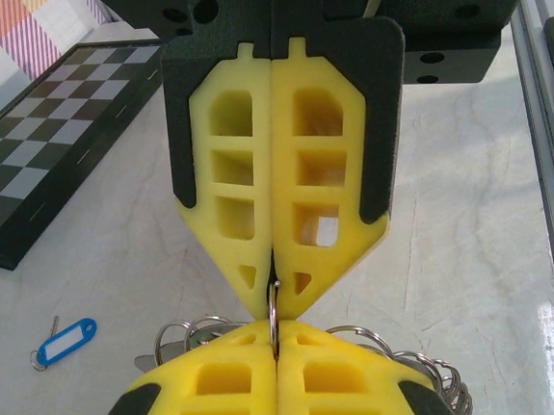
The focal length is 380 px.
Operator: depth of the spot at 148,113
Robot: 49.3cm.
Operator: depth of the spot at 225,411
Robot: 6.0cm.
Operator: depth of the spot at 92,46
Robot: 57.6cm.
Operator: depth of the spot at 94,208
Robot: 40.0cm.
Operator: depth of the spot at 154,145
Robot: 44.5cm.
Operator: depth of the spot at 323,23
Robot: 7.3cm.
